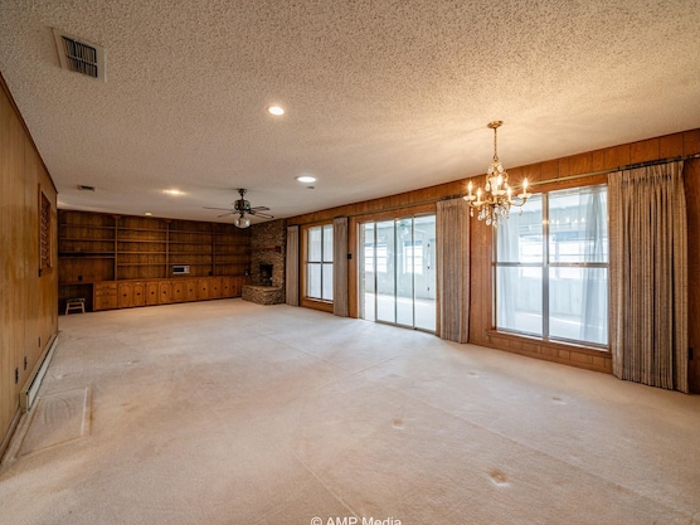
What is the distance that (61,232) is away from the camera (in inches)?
323

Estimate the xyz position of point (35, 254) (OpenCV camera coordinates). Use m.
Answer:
(-3.68, -0.09, 3.60)

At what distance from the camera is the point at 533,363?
4.02m

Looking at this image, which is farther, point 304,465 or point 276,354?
point 276,354

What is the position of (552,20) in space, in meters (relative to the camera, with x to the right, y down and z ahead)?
(1.13, -1.35, 1.66)

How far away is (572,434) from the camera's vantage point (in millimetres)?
2369

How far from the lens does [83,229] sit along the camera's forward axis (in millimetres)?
8576

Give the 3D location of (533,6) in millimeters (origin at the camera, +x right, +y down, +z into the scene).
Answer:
(966, -1345, 1564)

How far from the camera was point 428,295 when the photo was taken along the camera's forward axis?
6132mm

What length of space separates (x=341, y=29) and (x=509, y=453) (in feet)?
9.88

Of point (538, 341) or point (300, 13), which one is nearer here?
point (300, 13)

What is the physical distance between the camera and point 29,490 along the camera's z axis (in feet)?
6.11

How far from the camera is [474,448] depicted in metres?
2.21

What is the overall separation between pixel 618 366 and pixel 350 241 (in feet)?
17.4

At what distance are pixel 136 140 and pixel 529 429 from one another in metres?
4.82

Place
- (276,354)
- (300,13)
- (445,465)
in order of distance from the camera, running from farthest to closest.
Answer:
(276,354)
(445,465)
(300,13)

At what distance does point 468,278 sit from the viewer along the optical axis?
193 inches

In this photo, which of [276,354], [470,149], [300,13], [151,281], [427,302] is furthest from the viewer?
[151,281]

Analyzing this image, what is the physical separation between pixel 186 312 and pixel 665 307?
9156mm

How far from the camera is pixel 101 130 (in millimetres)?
3129

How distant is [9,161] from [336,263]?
5.64 metres

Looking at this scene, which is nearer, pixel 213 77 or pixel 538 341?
pixel 213 77

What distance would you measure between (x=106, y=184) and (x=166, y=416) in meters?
4.61
